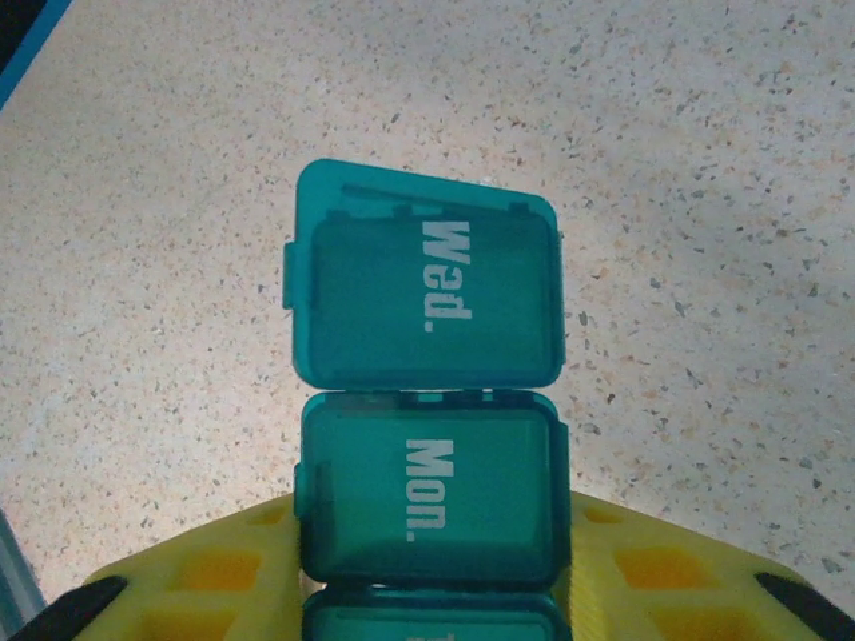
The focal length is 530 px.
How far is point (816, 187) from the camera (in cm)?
16.6
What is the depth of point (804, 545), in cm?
14.3
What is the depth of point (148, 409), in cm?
26.7
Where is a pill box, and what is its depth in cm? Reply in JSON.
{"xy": [425, 488], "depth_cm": 7.5}
